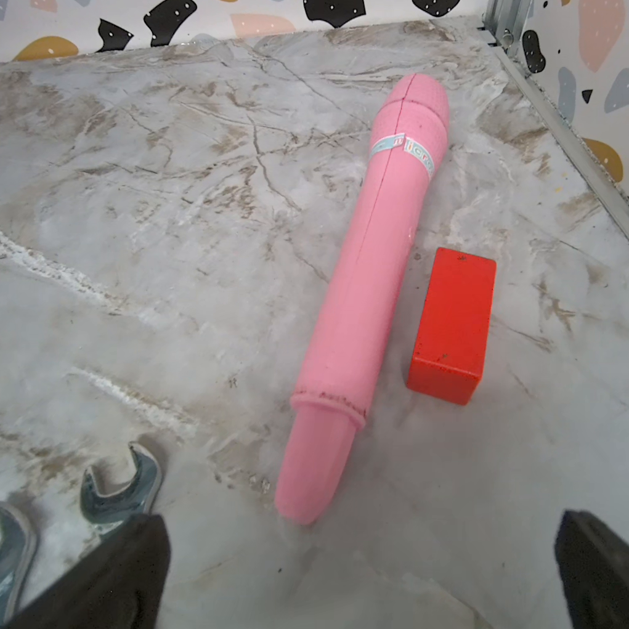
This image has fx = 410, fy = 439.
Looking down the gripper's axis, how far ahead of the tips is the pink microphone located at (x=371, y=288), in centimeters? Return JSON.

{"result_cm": 9.8}

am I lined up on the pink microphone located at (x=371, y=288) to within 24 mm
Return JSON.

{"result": true}

